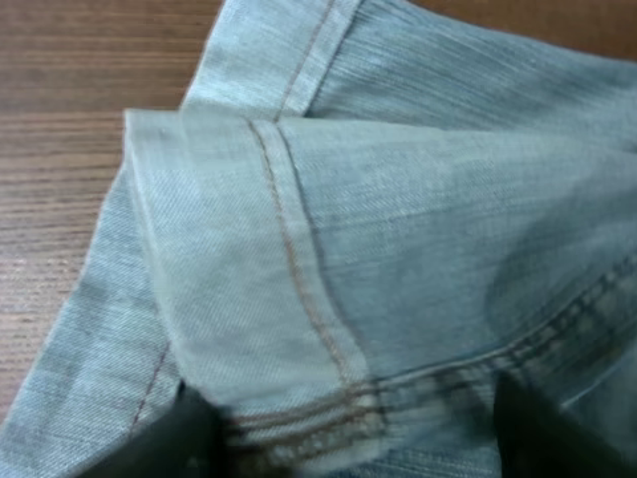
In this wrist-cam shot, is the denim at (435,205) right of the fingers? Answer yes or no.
yes
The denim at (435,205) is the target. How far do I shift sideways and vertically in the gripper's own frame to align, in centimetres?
right by 1.9 centimetres and up by 3.0 centimetres
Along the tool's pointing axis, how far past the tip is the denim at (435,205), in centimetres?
around 3.6 centimetres
